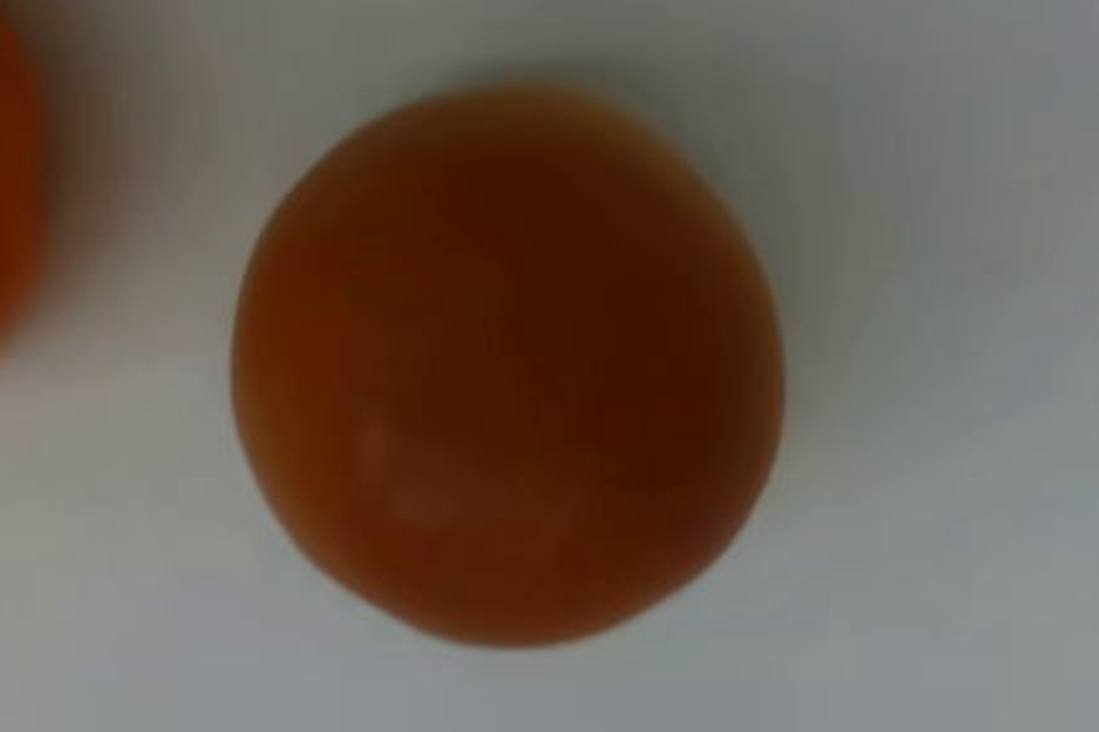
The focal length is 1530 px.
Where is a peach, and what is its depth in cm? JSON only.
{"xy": [512, 362], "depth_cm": 16.3}
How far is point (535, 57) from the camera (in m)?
0.204
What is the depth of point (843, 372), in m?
0.209
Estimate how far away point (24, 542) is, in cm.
22.0
